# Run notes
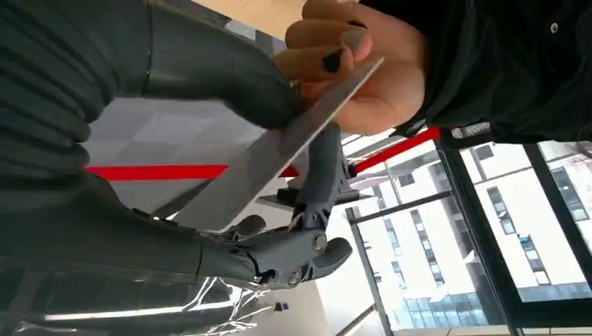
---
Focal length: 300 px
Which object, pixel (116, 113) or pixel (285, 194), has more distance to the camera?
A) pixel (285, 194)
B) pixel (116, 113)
B
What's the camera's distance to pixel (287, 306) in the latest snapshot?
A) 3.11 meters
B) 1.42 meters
A
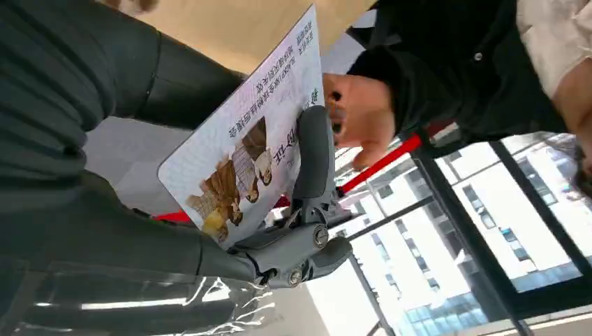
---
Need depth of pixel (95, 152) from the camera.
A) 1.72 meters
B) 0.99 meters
A
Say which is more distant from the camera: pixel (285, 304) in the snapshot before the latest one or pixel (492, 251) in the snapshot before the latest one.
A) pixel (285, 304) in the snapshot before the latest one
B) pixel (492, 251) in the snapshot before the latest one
A
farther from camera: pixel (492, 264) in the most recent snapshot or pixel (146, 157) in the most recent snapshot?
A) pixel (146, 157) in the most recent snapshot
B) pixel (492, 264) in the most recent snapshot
B
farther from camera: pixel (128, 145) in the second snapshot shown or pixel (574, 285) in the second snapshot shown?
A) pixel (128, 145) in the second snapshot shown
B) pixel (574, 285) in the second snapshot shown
B
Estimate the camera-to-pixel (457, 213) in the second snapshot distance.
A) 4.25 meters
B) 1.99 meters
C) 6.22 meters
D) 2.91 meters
D
